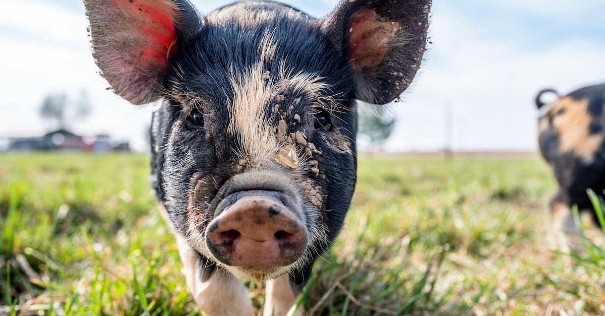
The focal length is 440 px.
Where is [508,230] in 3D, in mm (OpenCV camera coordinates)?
(1941, 684, 4191)

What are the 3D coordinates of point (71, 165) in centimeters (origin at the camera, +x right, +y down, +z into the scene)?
(-538, 16, 1038)

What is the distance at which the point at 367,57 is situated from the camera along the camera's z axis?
2.31 metres

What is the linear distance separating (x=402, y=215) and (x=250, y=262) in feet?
9.51

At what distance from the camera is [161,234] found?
3484 millimetres

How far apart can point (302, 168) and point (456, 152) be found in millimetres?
42257

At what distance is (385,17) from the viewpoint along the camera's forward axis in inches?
85.3

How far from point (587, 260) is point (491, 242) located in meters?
1.23

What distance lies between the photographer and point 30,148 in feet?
178

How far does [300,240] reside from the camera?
156 cm

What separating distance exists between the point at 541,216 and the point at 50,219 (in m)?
5.17

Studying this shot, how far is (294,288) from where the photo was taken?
2246mm

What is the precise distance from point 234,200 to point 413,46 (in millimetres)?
1259

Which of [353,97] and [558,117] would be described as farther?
[558,117]

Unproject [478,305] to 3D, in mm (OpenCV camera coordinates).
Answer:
(1098, 923, 2779)

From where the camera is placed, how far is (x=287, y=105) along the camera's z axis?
183 centimetres

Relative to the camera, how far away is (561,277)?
3.07 metres

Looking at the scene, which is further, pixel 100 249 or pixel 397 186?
pixel 397 186

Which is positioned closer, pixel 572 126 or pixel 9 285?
pixel 9 285

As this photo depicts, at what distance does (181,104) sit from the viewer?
6.73ft

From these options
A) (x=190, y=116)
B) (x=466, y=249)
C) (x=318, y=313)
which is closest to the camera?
(x=190, y=116)

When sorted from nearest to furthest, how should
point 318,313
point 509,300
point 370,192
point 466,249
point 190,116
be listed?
point 190,116
point 318,313
point 509,300
point 466,249
point 370,192

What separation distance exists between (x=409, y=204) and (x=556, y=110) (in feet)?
5.61
